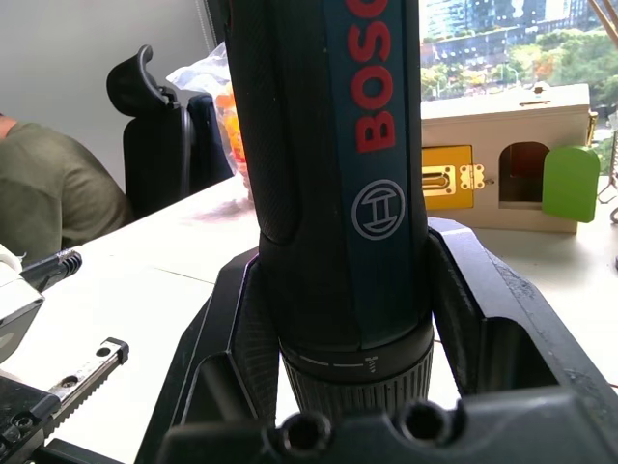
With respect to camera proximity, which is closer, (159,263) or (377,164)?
(377,164)

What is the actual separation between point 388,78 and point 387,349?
0.052 meters

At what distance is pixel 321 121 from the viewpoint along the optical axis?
0.199 ft

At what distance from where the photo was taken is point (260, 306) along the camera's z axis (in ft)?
0.260

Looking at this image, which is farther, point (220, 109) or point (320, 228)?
point (220, 109)

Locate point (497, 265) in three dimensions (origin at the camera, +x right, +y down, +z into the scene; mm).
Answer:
(34, 6, 68)

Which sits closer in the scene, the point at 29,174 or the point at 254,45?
the point at 254,45

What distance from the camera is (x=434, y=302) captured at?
0.258ft

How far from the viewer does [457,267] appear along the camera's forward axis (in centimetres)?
6.8

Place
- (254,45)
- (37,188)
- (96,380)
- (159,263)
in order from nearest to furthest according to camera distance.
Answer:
(254,45) → (96,380) → (159,263) → (37,188)

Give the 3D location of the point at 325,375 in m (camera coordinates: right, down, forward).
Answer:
(0.003, 0.031, 0.081)

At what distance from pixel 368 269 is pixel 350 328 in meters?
0.013

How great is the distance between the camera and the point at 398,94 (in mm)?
62

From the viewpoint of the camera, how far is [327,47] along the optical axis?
0.188 feet

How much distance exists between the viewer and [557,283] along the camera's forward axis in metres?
0.287

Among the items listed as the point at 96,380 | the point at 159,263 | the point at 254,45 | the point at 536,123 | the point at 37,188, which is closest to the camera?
the point at 254,45

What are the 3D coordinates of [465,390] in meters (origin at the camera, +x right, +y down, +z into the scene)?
(0.027, 0.028, 0.065)

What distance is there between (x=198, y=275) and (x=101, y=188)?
1.799ft

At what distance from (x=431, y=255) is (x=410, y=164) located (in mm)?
21

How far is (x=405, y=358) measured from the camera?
3.17 inches

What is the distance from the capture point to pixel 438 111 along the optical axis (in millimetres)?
374

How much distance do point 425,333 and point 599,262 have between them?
0.298 meters
